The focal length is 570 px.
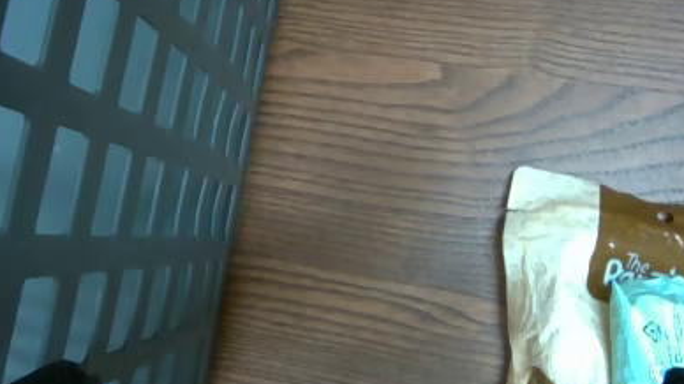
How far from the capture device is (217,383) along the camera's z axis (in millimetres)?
322

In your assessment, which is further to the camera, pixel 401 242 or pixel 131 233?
pixel 401 242

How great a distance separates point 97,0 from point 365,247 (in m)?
0.204

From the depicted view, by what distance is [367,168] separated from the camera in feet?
1.041

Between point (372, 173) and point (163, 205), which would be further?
point (372, 173)

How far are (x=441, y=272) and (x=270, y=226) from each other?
98 millimetres

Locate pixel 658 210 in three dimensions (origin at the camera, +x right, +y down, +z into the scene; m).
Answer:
(0.160, 0.009, 0.281)

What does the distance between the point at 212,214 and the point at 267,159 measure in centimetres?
7.5

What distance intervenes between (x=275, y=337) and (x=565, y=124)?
0.195m

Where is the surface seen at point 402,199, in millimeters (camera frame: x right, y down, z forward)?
(33, 4, 312)

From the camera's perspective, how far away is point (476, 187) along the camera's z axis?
1.000 feet

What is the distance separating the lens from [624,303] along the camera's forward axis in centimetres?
23.8

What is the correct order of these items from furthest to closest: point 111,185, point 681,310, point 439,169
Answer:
point 439,169, point 681,310, point 111,185

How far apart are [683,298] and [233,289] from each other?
228mm

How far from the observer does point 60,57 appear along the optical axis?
0.419ft

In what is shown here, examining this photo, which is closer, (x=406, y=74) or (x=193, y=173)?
(x=193, y=173)

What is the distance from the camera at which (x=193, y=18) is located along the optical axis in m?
0.195

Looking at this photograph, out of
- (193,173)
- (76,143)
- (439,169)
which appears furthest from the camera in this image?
(439,169)

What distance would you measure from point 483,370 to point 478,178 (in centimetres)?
10.1

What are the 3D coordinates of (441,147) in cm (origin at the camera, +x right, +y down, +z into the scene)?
(5.4, -2.4, 31.1)

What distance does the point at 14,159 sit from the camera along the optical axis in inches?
4.70

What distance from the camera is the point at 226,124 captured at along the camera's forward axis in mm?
258

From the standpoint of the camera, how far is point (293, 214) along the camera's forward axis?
1.059ft
